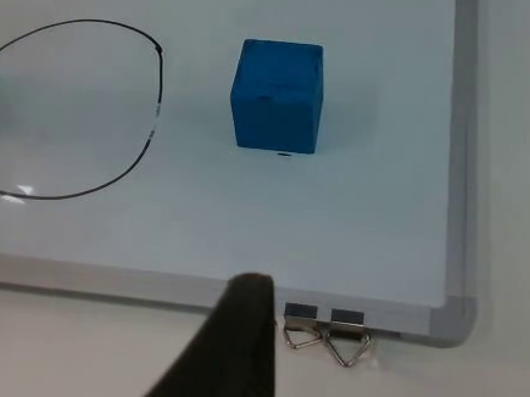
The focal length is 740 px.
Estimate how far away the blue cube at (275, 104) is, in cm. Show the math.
Actual size ~ 6.7 cm
Opposite edges: (271, 150), (282, 42)
Apparent size = sqrt((282 - 271)**2 + (150 - 42)**2) = 109 px
Distance = focal length * actual size / apparent size = 740 * 6.7 / 109 = 45.5 cm
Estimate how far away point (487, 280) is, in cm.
41.1
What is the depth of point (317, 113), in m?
0.46
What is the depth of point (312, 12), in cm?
54.8
